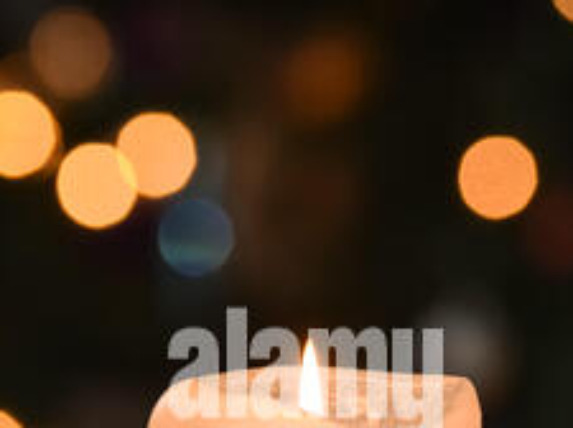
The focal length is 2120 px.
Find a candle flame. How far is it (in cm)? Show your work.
Position in the image: (309, 383)
Endpoints: (309, 340), (314, 413)
Apparent size = sqrt((314 - 309)^2 + (413 - 340)^2) = 73 px
True size ≈ 1.6 cm
Depth = focal length * true size / apparent size = 2120 * 1.6 / 73 = 46.5 cm
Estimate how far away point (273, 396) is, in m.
0.46
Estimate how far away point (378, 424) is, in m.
0.45
